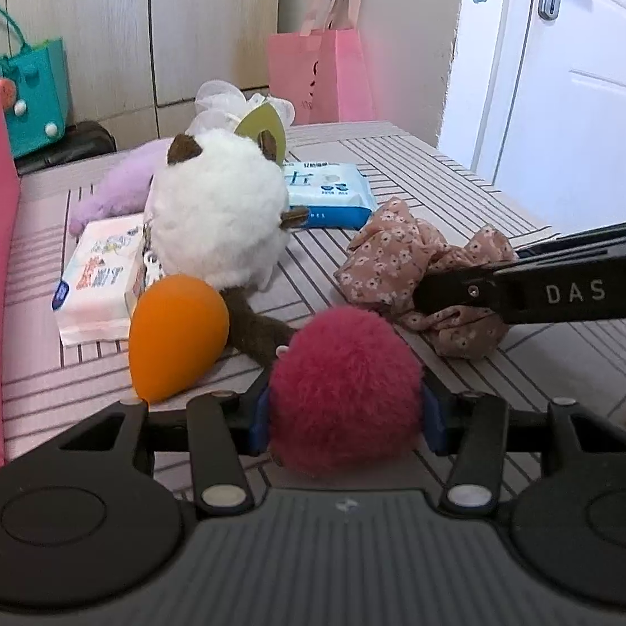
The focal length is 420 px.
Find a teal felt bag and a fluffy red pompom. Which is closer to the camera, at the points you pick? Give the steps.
Teal felt bag: at (37, 104), depth ≈ 59.5 cm
Fluffy red pompom: at (346, 397), depth ≈ 12.4 cm
Depths: 12.4 < 59.5
Closer to the camera: fluffy red pompom
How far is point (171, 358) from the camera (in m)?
0.15
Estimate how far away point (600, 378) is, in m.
0.18
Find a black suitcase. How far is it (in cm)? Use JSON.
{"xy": [84, 139], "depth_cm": 71.0}
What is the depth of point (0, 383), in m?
0.14
